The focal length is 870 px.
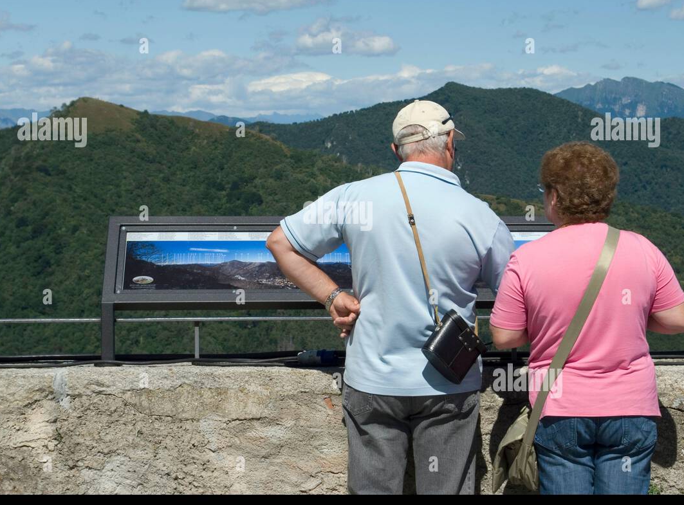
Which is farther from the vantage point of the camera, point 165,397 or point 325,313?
point 325,313

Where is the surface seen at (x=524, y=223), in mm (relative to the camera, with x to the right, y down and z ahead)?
(769, -122, 3665)

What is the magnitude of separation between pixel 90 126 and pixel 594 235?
6197 centimetres

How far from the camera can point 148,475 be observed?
3.18 metres

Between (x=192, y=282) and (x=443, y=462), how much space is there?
1439 millimetres

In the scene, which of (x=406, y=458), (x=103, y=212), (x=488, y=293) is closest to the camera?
(x=406, y=458)

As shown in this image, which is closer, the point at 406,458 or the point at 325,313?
the point at 406,458

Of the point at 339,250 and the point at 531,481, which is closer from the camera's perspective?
the point at 531,481

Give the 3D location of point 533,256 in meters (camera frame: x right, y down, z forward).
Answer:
(0.52, 0.01, 2.35)

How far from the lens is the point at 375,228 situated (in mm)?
2432

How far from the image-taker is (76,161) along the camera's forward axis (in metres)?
51.1

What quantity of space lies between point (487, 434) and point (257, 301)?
39.3 inches

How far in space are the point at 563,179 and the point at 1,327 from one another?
32.6m

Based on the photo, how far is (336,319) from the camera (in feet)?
8.38

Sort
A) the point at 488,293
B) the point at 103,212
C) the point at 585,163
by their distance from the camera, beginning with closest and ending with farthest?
the point at 585,163 → the point at 488,293 → the point at 103,212

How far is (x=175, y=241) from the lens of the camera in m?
3.65

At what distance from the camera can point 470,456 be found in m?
2.60

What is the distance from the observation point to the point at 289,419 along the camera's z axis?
3.17 m

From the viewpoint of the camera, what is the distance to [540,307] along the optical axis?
2.36 m

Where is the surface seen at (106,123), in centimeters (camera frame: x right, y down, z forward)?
(-1663, -909, 6127)

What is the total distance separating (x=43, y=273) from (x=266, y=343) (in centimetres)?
1560

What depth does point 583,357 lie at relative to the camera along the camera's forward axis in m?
2.35

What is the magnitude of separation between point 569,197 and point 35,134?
5.20m
